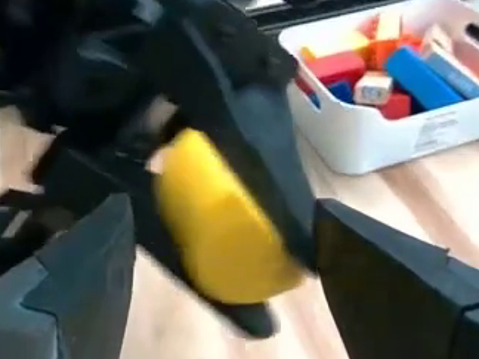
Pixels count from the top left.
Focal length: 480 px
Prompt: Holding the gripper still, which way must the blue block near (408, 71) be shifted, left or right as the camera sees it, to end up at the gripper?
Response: left

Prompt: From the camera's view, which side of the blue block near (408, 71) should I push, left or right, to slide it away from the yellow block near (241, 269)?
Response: left

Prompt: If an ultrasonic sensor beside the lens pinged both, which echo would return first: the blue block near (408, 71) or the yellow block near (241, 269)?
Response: the yellow block

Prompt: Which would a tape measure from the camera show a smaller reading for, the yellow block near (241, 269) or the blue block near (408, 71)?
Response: the yellow block

